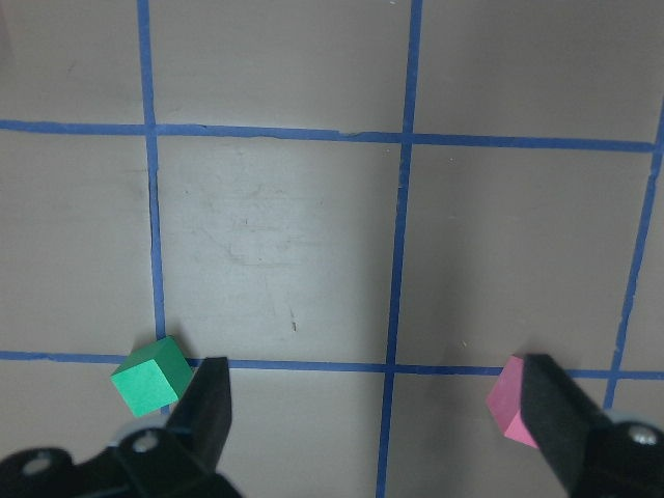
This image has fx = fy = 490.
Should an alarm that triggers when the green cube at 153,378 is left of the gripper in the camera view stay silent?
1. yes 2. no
2
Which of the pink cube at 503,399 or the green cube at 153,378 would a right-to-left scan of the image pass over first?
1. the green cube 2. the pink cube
2
